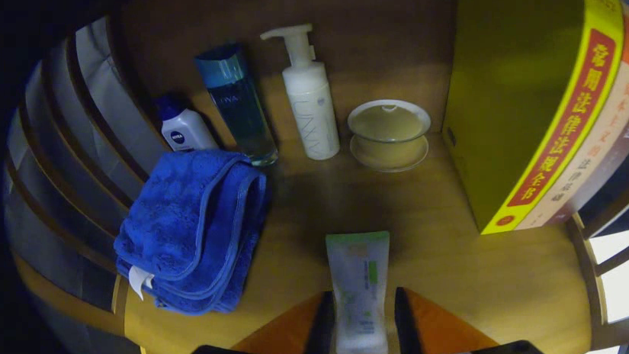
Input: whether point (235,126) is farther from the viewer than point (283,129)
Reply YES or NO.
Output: NO
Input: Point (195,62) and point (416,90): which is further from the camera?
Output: Point (416,90) is the farther one.
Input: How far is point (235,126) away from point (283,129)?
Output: I'd say 7.2 centimetres.
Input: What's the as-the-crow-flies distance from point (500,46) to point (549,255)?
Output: Around 21.7 centimetres.
